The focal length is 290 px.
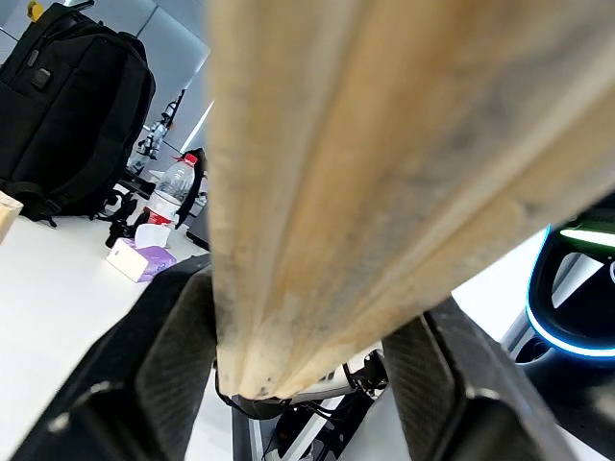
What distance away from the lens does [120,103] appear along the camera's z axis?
2.253 feet

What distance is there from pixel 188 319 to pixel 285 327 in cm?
2.1

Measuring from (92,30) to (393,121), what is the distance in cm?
81.4

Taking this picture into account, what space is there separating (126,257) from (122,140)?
29.9 cm

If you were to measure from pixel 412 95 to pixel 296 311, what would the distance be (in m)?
0.047

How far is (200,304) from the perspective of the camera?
6.7 cm

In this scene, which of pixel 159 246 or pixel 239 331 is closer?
pixel 239 331

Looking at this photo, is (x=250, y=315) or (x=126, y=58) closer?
(x=250, y=315)

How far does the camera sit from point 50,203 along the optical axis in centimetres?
66.3

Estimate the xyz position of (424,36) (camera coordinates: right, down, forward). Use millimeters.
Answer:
(19, -35, 48)

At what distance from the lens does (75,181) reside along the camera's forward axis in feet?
2.284

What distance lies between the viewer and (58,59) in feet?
1.832

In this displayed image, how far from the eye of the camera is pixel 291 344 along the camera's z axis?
7.3 cm

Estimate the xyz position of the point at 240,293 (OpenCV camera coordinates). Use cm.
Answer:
(-1.5, 1.1, 6.6)

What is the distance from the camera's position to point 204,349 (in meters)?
0.071

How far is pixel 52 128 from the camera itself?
59.8 cm

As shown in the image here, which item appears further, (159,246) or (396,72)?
(159,246)

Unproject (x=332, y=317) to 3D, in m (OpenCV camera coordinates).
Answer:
(0.005, 0.016, 0.064)

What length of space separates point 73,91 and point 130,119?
13.7 cm

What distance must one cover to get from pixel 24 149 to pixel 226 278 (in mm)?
787

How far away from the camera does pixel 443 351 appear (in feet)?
0.182

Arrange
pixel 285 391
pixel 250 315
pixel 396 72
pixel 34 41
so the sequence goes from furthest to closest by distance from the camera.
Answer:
pixel 34 41, pixel 285 391, pixel 250 315, pixel 396 72

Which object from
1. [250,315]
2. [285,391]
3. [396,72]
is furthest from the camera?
[285,391]
